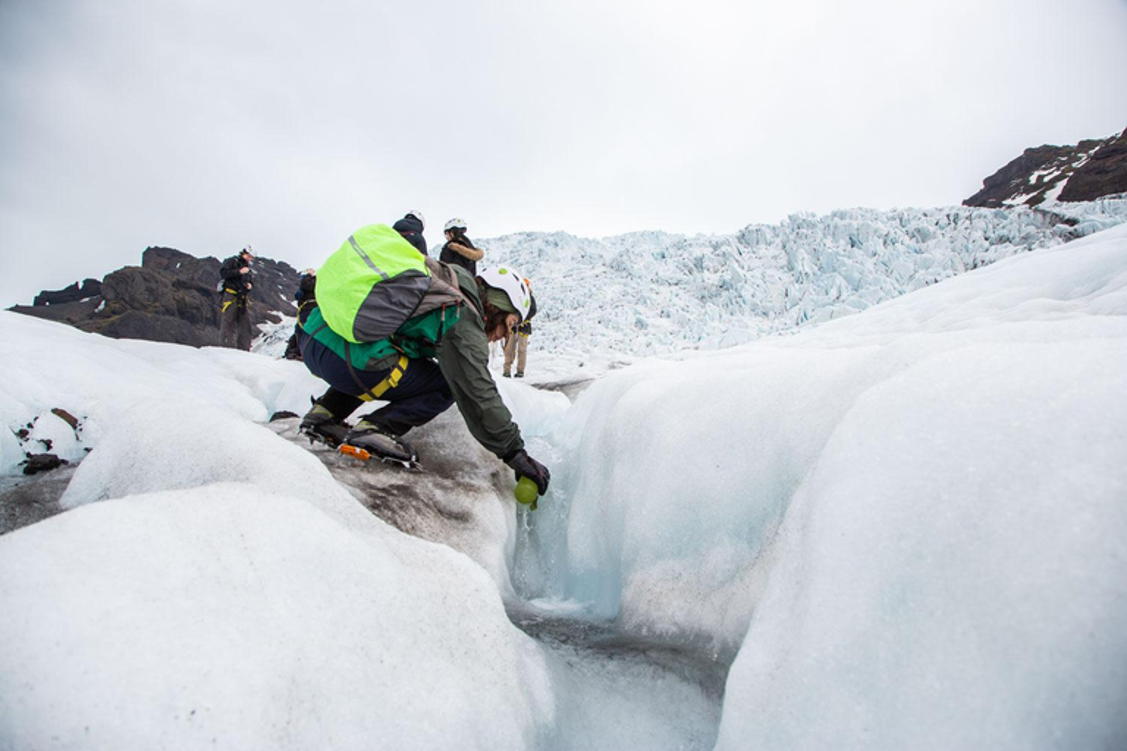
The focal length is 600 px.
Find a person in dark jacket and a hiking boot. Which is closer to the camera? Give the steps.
Person in dark jacket: pixel (430, 382), depth ≈ 237.5 cm
Hiking boot: pixel (377, 445), depth ≈ 215.8 cm
Comparison: 215.8 < 237.5
Answer: hiking boot
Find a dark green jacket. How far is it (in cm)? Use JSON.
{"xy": [476, 376], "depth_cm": 217.1}
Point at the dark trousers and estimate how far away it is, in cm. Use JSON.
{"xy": [399, 399], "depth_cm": 234.7}
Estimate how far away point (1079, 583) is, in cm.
79.4
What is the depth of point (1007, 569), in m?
0.84
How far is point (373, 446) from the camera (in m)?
2.16
